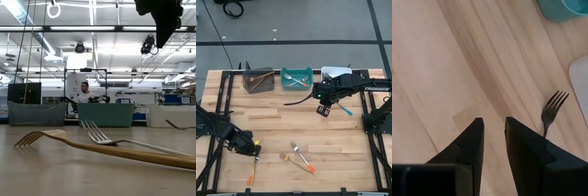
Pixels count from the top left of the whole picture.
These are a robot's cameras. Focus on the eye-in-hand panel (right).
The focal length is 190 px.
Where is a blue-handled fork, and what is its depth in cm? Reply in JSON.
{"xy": [552, 107], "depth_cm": 33.2}
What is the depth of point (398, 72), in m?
0.301
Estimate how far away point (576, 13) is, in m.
0.247
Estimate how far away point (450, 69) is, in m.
0.310
